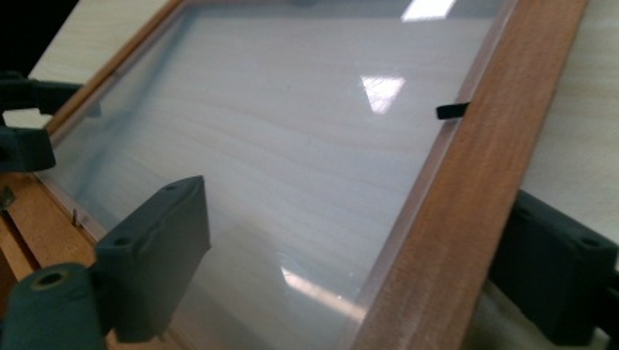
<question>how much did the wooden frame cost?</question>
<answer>Can't tell from the photo.</answer>
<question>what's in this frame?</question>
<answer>A wrist-camera view of a wooden frame with a see-through pane lying on a pale surface, with dark gripper parts at the edges.</answer>
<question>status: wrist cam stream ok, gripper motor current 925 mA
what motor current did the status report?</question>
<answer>925 mA</answer>
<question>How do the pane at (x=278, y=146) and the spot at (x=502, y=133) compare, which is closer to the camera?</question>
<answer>spot at (x=502, y=133)</answer>
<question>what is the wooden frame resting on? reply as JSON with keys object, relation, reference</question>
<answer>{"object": "wooden frame", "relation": "on", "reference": "pale surface"}</answer>
